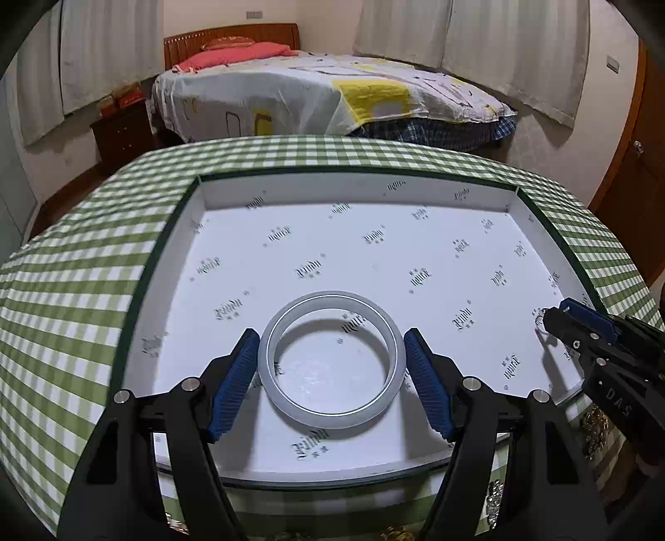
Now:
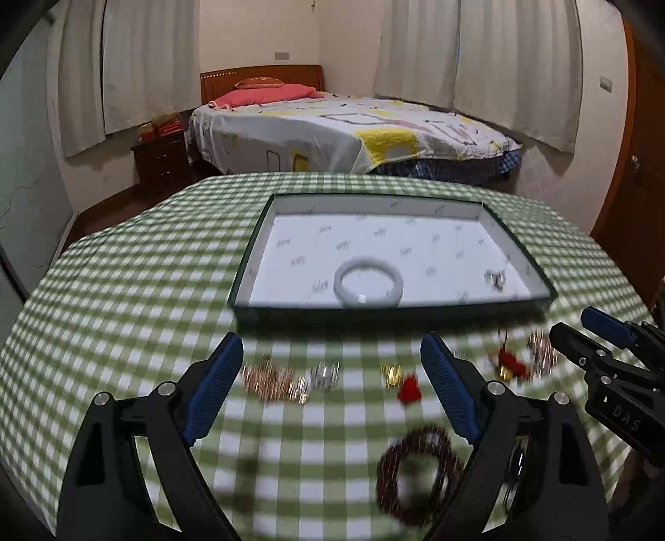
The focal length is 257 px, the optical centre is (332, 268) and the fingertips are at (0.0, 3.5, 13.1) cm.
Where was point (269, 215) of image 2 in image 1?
[190, 212]
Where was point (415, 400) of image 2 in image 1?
out of view
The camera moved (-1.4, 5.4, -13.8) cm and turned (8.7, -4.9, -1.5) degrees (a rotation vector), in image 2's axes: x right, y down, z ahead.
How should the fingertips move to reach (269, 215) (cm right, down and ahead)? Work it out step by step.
In image 1: (190, 212)
Lens distortion: too large to triangulate
Estimated depth ≈ 32.9 cm
Right of the camera ≈ -8.4 cm
Down from the camera ≈ -7.1 cm
From the fingertips = (right, down, depth) - fingertips = (-8.4, -7.1, 32.9) - (0.0, 3.5, 13.1) = (-8.4, -10.6, 19.8) cm
Is that point where the fingertips would close? no
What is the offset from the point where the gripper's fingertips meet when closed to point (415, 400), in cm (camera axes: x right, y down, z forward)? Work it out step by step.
In image 1: out of view, so can't triangulate
Estimated depth ≈ 16.5 cm
Right of the camera ≈ 6.1 cm
Down from the camera ≈ 9.7 cm
From the fingertips = (right, down, depth) - fingertips = (6.1, 9.7, 16.5) - (0.0, 3.5, 13.1) = (6.1, 6.2, 3.4) cm
Is that point where the fingertips would close? no
